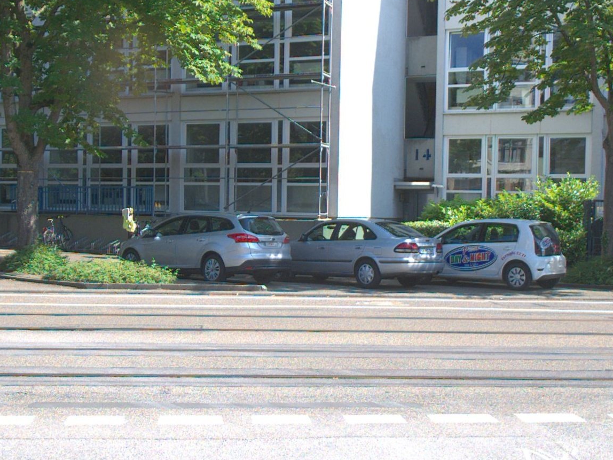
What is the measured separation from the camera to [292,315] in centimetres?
1286

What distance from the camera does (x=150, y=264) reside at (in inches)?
758

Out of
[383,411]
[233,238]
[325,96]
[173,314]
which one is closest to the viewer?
[383,411]

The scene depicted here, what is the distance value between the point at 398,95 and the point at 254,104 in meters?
7.59

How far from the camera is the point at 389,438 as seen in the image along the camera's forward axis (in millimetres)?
6210

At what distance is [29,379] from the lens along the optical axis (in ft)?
25.7

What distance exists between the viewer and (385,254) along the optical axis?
18.0 meters

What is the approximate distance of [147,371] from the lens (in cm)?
834

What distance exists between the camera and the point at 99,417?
6.65 meters

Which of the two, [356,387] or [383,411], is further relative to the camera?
[356,387]

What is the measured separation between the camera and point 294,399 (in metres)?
7.35

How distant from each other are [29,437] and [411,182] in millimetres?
28749

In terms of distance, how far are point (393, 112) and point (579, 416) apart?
2588cm

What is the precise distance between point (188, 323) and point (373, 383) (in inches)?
176

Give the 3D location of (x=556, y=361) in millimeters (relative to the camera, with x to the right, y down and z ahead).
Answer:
(2692, 1352, 9413)

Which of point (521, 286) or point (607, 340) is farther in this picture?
point (521, 286)

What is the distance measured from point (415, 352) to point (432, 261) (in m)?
8.65

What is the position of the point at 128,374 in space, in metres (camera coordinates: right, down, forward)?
(-1.68, 1.31, 8.12)

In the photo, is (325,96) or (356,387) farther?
(325,96)

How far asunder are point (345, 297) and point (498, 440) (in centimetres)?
1048

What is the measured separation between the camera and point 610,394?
784cm

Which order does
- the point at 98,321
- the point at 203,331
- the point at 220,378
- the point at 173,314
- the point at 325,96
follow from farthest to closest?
the point at 325,96 → the point at 173,314 → the point at 98,321 → the point at 203,331 → the point at 220,378

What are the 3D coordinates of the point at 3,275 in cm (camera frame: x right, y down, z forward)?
(-667, 95, 1872)
